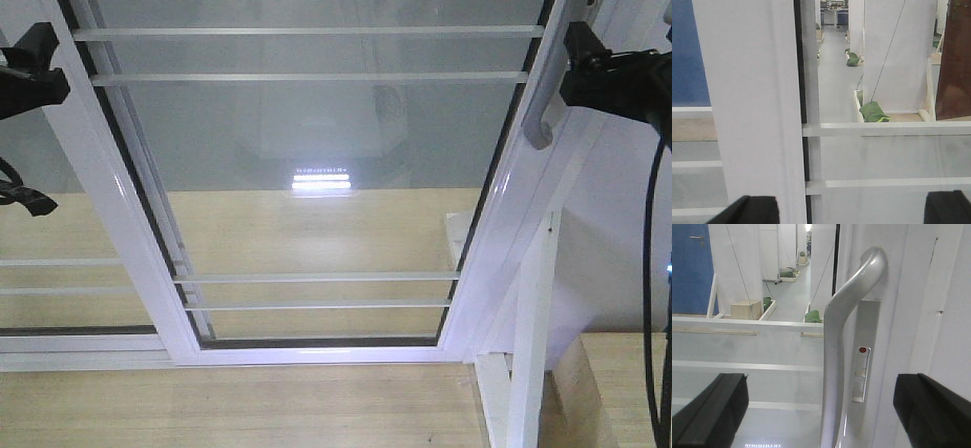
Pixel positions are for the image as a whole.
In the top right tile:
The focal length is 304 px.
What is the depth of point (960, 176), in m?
0.339
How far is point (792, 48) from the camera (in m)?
0.262
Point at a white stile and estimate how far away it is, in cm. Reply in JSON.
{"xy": [755, 123], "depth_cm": 28.9}
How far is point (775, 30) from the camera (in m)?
0.258
